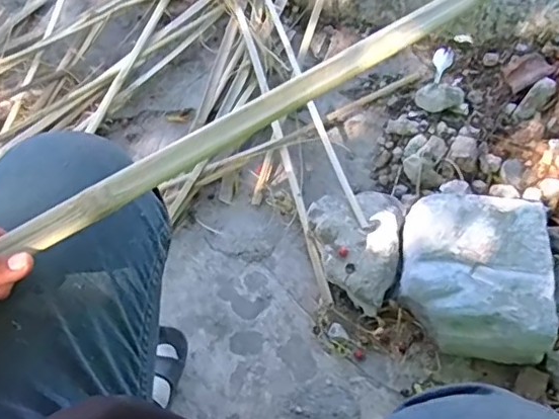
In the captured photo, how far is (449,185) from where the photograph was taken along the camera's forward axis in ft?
3.08

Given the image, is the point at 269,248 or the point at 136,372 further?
the point at 269,248

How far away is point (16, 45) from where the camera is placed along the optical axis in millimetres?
1076

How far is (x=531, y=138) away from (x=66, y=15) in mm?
924

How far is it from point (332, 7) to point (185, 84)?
34.3 cm

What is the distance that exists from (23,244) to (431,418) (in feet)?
0.99

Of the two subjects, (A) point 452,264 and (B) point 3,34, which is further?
(B) point 3,34

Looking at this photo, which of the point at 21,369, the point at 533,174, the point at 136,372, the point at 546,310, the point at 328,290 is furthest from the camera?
the point at 533,174

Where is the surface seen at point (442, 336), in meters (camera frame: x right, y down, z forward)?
(0.221, 0.173, 0.785)

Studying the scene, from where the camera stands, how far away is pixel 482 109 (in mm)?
1042

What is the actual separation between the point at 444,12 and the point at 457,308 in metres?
0.41

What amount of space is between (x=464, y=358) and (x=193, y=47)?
0.73m

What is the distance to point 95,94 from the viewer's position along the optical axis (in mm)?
1009

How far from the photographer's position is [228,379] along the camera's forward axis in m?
0.78

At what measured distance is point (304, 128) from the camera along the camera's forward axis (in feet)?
3.24

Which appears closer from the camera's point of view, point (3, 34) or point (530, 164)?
point (530, 164)

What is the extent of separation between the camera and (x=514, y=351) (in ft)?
2.53

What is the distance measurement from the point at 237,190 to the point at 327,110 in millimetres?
232

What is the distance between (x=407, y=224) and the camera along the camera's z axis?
89.1 centimetres

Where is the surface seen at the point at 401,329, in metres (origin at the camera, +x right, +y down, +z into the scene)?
(0.174, 0.171, 0.819)

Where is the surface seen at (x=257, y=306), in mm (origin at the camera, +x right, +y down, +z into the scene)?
(-33, 144, 841)

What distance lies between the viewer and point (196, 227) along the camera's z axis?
0.91m

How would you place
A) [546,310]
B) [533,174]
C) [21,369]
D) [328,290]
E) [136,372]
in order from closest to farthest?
[21,369] < [136,372] < [546,310] < [328,290] < [533,174]
